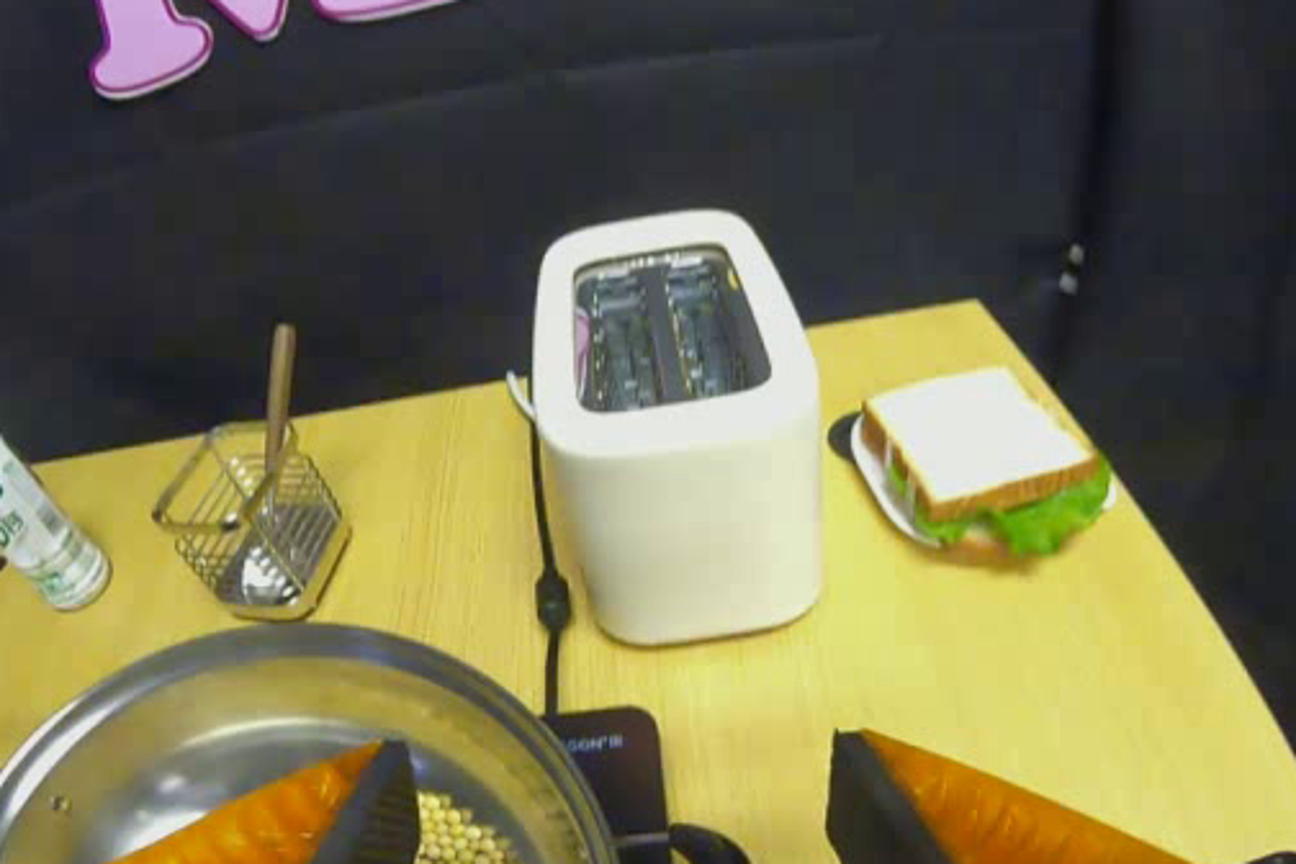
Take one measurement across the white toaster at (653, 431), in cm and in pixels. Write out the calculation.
Real size ≈ 11.6 cm
Edges: (544, 447), (819, 408)
Size in pixels = √((819 - 544)² + (447 - 408)²) = 278 px
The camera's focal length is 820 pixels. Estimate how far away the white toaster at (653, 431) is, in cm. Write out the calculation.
Depth = focal length × real size / size in pixels = 820 × 11.6 / 278 = 34.2 cm
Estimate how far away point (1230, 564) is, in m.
0.728
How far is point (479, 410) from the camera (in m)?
0.665
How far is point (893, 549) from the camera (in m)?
0.450
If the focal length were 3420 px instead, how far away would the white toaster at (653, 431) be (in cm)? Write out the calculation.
Depth = focal length × real size / size in pixels = 3420 × 11.6 / 278 = 142.7 cm
